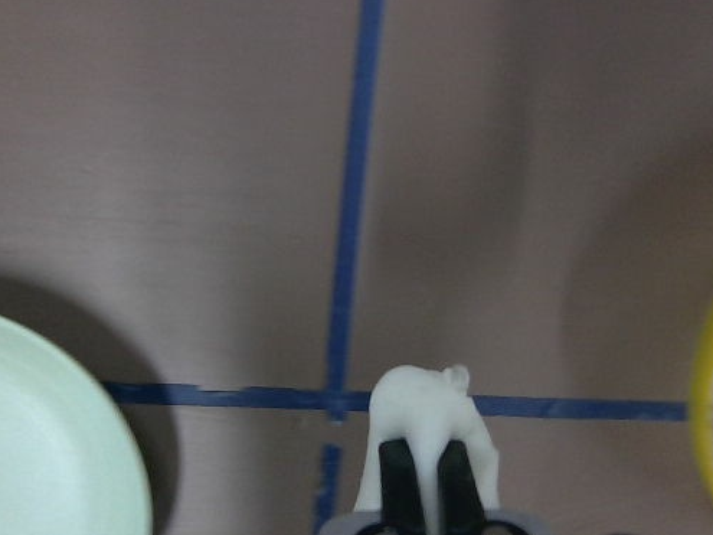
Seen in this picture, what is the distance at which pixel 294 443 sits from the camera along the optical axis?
1.049 ft

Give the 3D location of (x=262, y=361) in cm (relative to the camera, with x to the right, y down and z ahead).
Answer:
(-4.3, 4.3, 31.2)

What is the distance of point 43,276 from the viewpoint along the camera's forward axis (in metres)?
0.30

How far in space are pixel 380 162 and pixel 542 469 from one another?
17.0 cm

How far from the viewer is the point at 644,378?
1.065 ft

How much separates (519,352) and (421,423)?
0.547 ft

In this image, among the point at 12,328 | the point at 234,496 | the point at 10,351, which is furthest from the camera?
the point at 234,496

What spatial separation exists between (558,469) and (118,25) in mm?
288

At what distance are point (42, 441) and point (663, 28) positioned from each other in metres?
0.34

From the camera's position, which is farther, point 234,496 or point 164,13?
point 234,496

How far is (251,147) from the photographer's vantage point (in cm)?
29.4

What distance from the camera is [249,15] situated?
0.28m

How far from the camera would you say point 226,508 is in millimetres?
324

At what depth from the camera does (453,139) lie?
11.73 inches

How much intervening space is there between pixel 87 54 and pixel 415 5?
0.14m

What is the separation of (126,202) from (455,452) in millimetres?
203

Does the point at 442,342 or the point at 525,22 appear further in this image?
the point at 442,342

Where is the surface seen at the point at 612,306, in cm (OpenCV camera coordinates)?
(12.2, 1.9, 31.7)

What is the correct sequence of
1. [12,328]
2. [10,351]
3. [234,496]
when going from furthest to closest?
1. [234,496]
2. [10,351]
3. [12,328]

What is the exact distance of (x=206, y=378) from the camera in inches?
12.27

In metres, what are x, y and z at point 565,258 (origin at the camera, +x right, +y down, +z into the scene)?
(0.098, -0.004, 0.311)

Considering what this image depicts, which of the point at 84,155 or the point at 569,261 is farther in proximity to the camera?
the point at 569,261

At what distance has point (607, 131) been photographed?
0.30 meters
